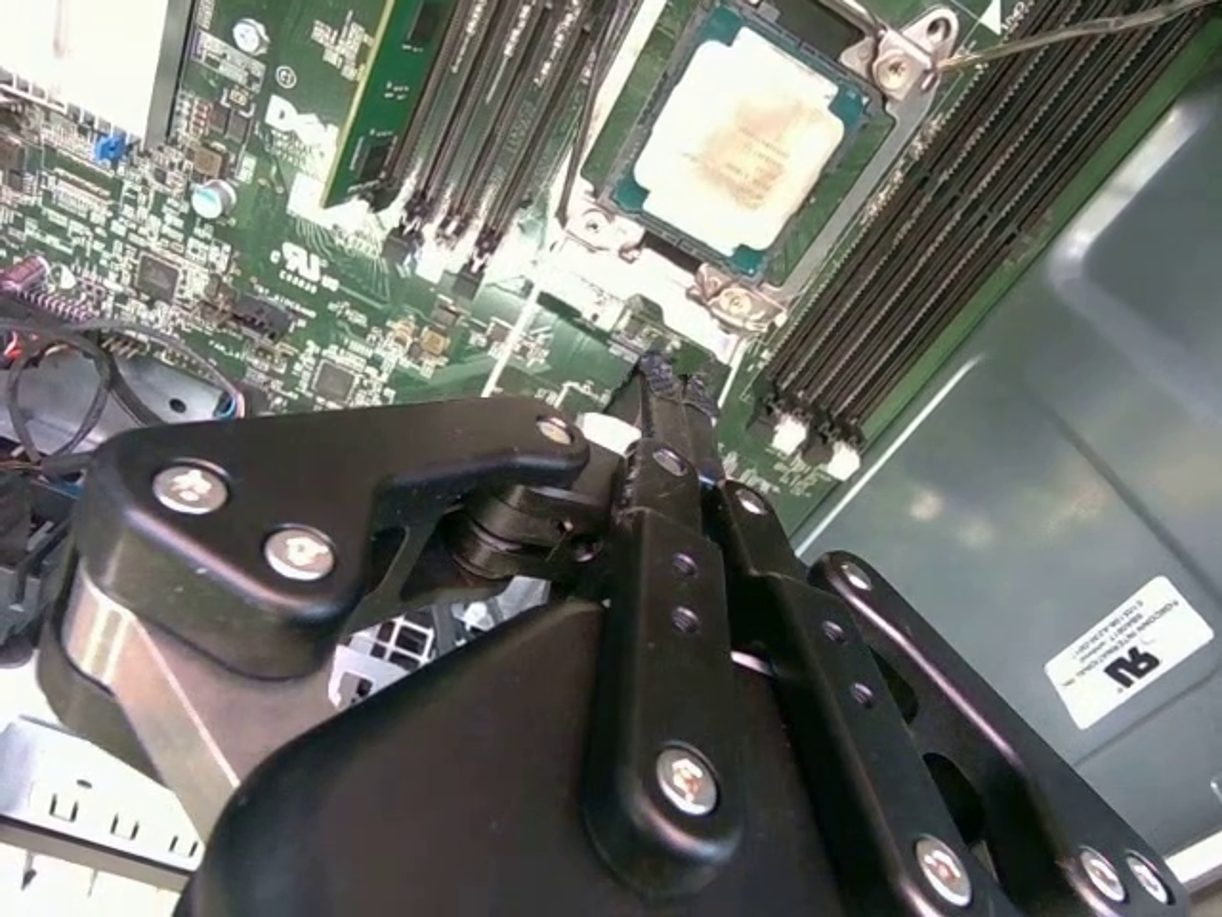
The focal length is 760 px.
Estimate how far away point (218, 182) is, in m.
0.208
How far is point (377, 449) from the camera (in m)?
0.089
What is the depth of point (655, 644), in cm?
7.6
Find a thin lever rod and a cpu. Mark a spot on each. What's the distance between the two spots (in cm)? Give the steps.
Thin lever rod: pixel (1068, 29), depth ≈ 17.1 cm
Cpu: pixel (749, 149), depth ≈ 19.2 cm
Gap in the image plane ≈ 7.2 cm
Depth gap = 19.2 − 17.1 = 2.1 cm
Distance = √(gap in the image plane² + depth gap²) = √(7.2² + 2.1²) = 7.5 cm
